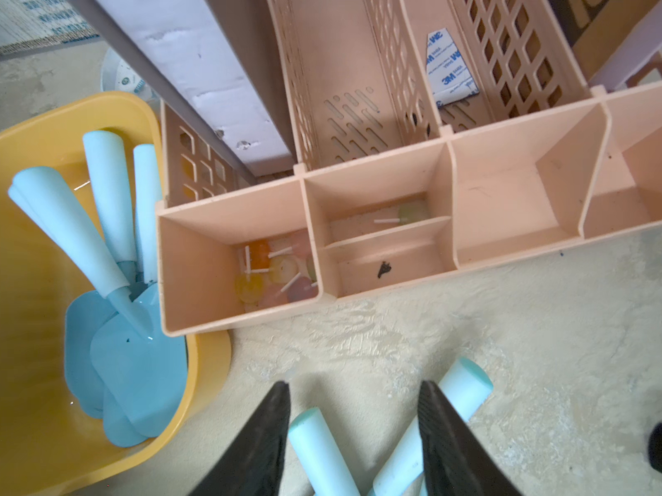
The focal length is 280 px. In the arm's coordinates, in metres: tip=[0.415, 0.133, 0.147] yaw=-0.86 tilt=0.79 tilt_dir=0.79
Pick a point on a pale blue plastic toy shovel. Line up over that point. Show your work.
Pale blue plastic toy shovel: at (139, 364)
Going straight down, the gripper lands at: (366, 371)
Offset right in the picture ≈ -0.160 m
Offset up in the picture ≈ 0.004 m
Picture right, in the arm's axes = (cos(yaw), sin(yaw)) = (cos(-0.86), sin(-0.86)) = (0.652, -0.758)
Picture up, in the arm's axes = (-sin(yaw), cos(yaw)) = (0.758, 0.652)
Move = offset right × picture right + offset up × picture up = -0.160 × (0.652, -0.758) + 0.004 × (0.758, 0.652) = (-0.101, 0.124) m
New position = tip + move = (0.415, 0.133) + (-0.101, 0.124) = (0.314, 0.257) m
Length of the move = √((-0.101)² + 0.124²) = 0.160 m
Lined up before moving (within 0.02 m)? 0.160 ≥ 0.02, so no
